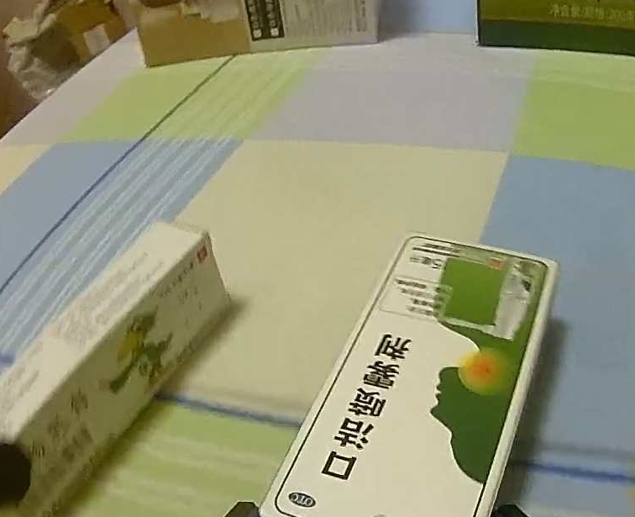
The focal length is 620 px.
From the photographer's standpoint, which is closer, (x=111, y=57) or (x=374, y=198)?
(x=374, y=198)

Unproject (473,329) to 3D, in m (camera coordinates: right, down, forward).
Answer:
(0.041, 0.018, 0.161)

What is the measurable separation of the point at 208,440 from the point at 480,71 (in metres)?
0.297

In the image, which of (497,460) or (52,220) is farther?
(52,220)

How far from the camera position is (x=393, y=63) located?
1.349 ft

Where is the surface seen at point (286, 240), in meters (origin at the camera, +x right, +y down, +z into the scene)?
(-0.014, -0.008, 0.279)

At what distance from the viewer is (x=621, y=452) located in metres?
0.174

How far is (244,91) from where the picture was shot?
41.0 cm

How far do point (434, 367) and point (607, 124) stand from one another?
239mm

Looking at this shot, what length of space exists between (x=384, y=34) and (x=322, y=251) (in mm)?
257

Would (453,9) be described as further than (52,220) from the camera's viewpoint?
Yes

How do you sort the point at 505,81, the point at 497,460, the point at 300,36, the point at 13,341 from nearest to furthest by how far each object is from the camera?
the point at 497,460 → the point at 13,341 → the point at 505,81 → the point at 300,36

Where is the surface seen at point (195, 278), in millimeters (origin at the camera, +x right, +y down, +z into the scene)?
(-44, 7, 227)

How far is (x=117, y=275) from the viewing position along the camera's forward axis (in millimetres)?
217

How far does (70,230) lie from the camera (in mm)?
319

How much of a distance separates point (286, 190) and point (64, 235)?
0.393 feet

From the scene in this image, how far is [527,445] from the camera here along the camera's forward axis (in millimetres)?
182

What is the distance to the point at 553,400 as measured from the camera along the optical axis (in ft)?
0.635

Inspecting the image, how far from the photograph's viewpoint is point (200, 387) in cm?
22.2

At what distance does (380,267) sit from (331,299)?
0.084ft

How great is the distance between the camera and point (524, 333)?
6.22 inches

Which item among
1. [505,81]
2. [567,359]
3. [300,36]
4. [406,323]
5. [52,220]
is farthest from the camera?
[300,36]

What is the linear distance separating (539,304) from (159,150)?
0.870ft
